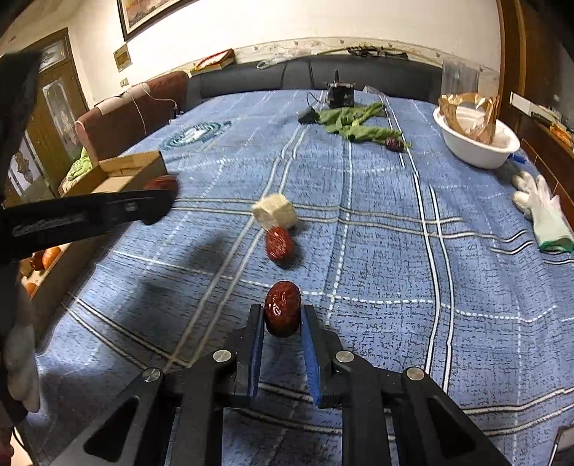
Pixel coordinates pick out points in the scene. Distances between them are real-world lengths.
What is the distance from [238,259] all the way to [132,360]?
0.113 meters

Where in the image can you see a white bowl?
(477, 143)

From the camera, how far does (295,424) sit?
87 mm

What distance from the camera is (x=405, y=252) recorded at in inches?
6.47

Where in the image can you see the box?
(130, 172)

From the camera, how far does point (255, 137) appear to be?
351 mm

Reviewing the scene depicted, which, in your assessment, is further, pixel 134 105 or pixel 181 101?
pixel 181 101

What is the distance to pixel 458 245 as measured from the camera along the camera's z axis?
0.159 m

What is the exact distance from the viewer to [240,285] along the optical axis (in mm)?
159

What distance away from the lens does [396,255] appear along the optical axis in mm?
162

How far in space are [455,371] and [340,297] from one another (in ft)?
0.305

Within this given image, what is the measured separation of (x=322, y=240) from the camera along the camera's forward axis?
0.593 ft

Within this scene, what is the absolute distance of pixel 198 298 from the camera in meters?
0.153

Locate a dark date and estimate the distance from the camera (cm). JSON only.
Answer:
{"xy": [394, 144], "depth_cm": 27.7}

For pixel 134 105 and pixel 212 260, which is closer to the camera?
pixel 212 260

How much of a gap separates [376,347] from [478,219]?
6.88 inches

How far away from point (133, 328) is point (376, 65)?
1413mm

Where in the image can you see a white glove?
(545, 212)

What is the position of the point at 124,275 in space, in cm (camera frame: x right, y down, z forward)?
(-14.9, 3.7, 17.4)

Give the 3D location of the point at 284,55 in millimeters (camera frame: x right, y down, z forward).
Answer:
(-2, -1068, 1106)

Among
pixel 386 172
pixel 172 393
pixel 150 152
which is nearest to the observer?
pixel 172 393

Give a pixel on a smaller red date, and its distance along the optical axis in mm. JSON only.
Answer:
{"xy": [282, 313], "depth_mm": 111}

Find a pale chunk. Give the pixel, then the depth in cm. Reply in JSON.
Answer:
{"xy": [275, 215], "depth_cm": 17.6}
